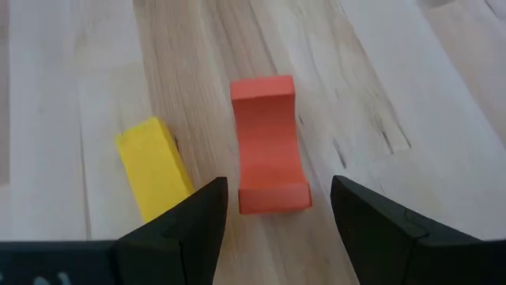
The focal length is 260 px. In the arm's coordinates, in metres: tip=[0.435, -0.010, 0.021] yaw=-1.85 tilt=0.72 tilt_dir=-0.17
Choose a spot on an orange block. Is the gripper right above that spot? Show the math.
Orange block: at (267, 142)
Going straight down, the gripper lands at: (280, 189)
Gap right in the image: about -0.006 m
Gap up in the image: about 0.026 m
Image right, in the arm's axes = (cos(yaw), sin(yaw)) = (cos(-1.85), sin(-1.85)) = (-0.276, -0.961)
Image up, in the arm's axes = (-sin(yaw), cos(yaw)) = (0.961, -0.276)
Move = gap right * image right + gap up * image up = -0.006 * (-0.276, -0.961) + 0.026 * (0.961, -0.276) = (0.027, -0.001) m
New position = tip + move = (0.435, -0.010) + (0.027, -0.001) = (0.462, -0.011) m
Distance to move = sqrt(0.027^2 + (-0.001)^2) = 0.027 m
Lined up (within 0.02 m)? 0.027 >= 0.02, so no
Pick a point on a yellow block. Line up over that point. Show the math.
Yellow block: at (154, 165)
Going straight down, the gripper lands at: (280, 189)
Gap right in the image: about -0.061 m
Gap up in the image: about 0.013 m
Image right, in the arm's axes = (cos(yaw), sin(yaw)) = (cos(-1.85), sin(-1.85)) = (-0.276, -0.961)
Image up, in the arm's axes = (-sin(yaw), cos(yaw)) = (0.961, -0.276)
Move = gap right * image right + gap up * image up = -0.061 * (-0.276, -0.961) + 0.013 * (0.961, -0.276) = (0.029, 0.055) m
New position = tip + move = (0.435, -0.010) + (0.029, 0.055) = (0.464, 0.045) m
Distance to move = sqrt(0.029^2 + 0.055^2) = 0.062 m
Already lined up (within 0.02 m)? 0.062 >= 0.02, so no
